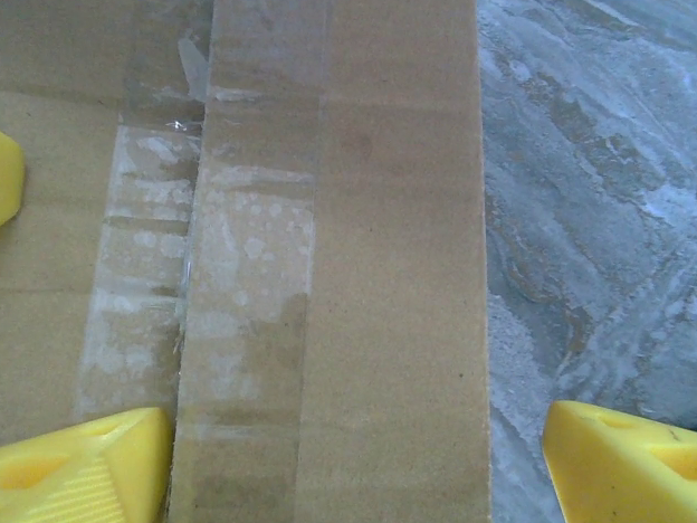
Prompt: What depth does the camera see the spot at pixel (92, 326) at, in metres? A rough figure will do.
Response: 0.10 m.

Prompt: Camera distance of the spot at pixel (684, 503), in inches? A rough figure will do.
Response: 2 in.

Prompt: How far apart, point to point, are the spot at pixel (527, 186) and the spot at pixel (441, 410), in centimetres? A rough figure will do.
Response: 24 cm.

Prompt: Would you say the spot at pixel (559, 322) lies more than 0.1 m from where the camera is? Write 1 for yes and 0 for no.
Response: 1

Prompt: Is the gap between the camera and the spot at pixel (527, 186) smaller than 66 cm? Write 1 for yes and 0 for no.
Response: 1

